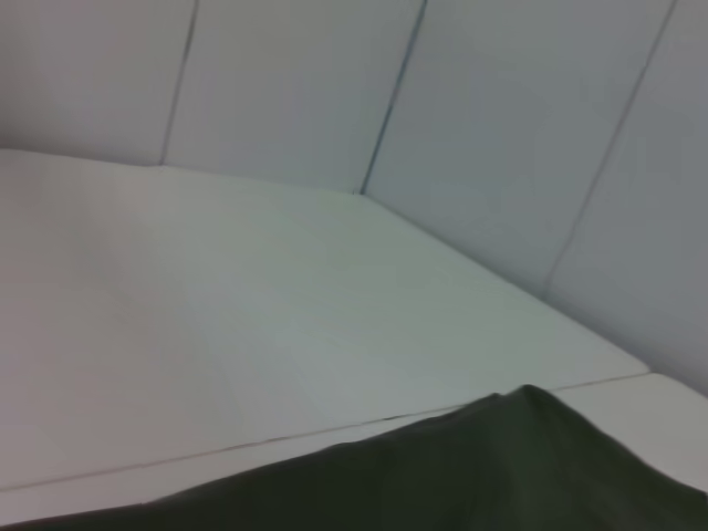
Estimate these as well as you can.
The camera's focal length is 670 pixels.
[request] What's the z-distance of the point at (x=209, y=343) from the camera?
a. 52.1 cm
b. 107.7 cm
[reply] a.
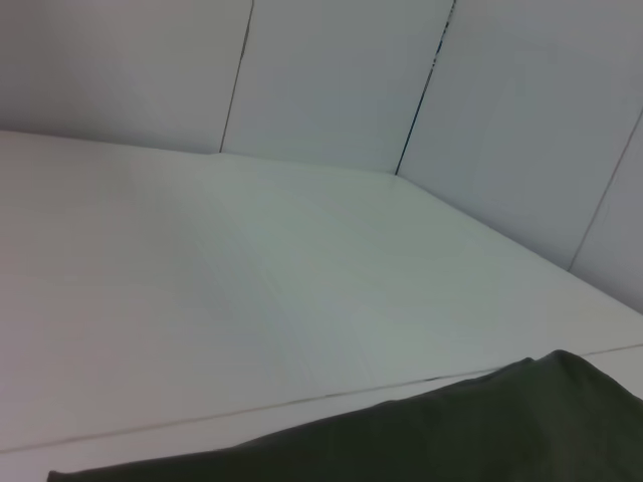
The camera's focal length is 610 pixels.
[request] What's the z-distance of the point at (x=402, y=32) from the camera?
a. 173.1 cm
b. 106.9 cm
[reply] b.
